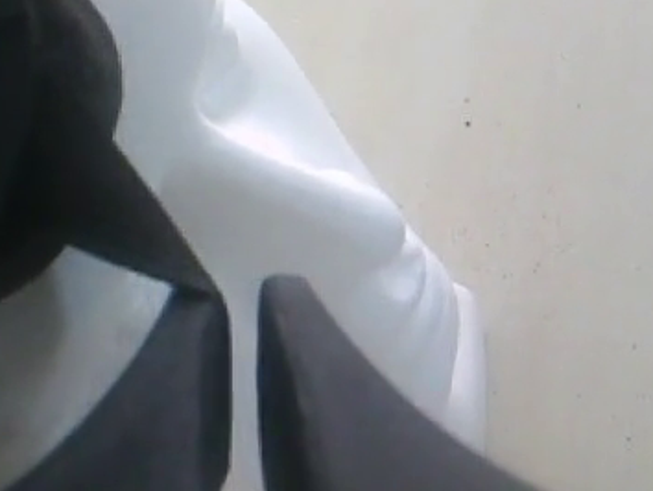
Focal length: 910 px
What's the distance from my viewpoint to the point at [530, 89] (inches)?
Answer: 17.9 inches.
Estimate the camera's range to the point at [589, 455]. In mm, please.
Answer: That's 381 millimetres.
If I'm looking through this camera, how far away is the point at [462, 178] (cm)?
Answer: Close to 45.2 centimetres.
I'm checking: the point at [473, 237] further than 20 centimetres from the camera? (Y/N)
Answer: Y
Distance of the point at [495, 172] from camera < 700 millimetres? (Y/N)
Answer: Y
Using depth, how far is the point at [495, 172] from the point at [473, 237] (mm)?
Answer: I'd say 34 millimetres.
